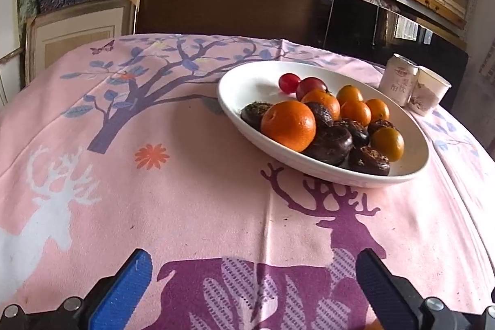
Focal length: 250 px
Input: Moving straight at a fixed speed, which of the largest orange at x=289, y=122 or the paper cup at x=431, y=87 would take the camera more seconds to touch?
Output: the paper cup
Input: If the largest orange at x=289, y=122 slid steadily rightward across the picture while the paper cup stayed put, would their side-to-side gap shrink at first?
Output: yes
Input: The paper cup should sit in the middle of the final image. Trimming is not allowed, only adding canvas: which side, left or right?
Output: right
